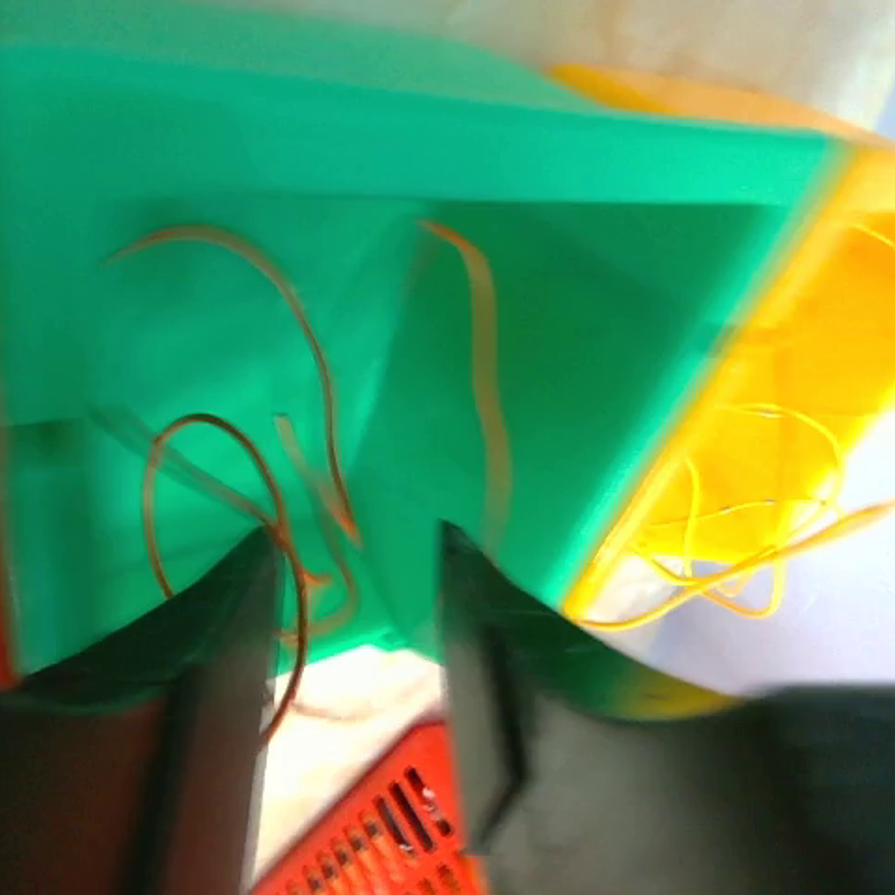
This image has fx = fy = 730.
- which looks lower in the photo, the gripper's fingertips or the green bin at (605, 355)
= the gripper's fingertips
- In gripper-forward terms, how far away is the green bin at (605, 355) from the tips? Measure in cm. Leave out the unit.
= 3.1
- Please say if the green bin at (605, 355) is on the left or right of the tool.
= right
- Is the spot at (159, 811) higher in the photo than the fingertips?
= no
